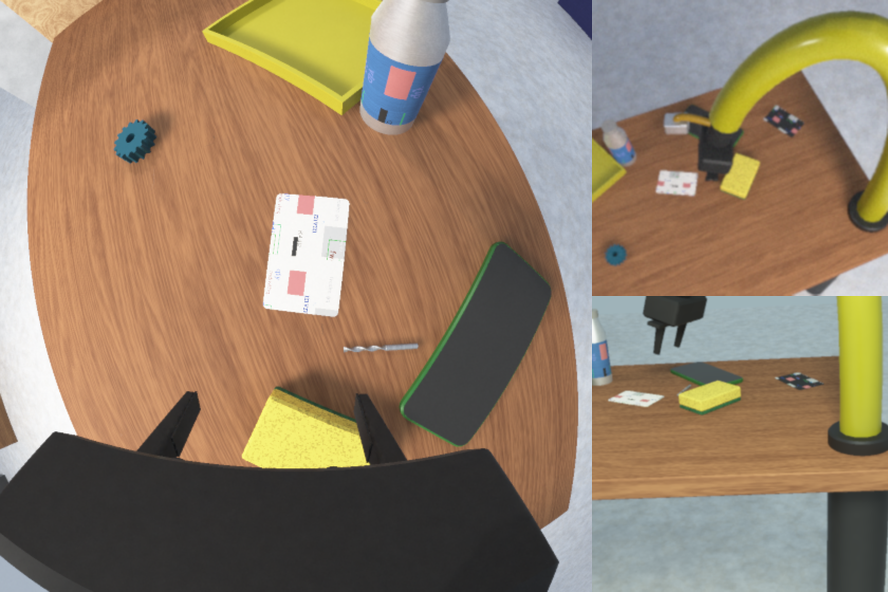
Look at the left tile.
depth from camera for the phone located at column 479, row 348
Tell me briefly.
0.18 meters, roughly.
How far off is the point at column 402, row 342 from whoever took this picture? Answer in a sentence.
It's about 0.20 meters away.
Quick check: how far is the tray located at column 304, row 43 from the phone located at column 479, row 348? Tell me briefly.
Best guess: 0.31 meters.
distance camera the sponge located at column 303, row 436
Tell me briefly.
Approximately 0.18 meters.
